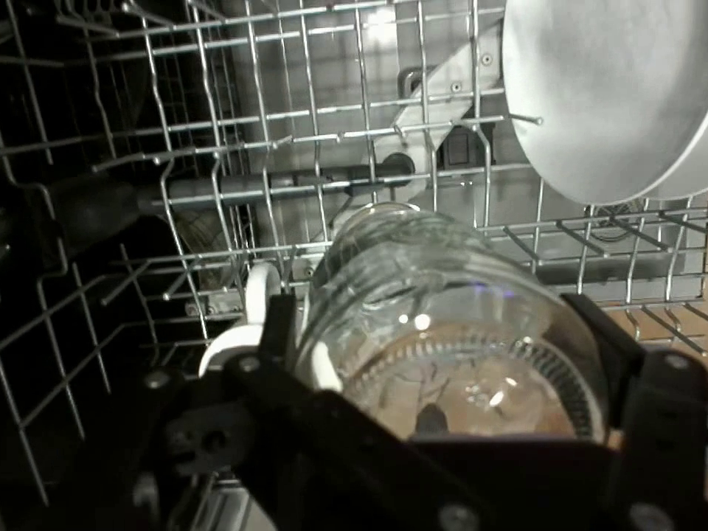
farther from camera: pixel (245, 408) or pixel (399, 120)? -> Pixel (399, 120)
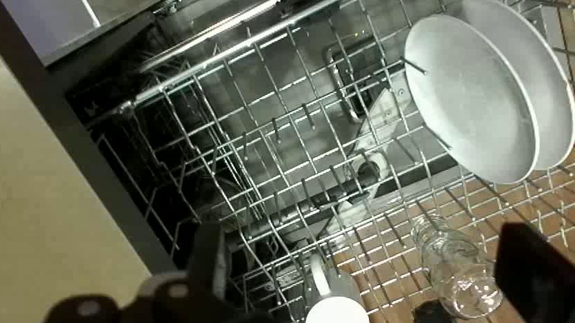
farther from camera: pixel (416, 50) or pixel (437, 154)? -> Pixel (437, 154)
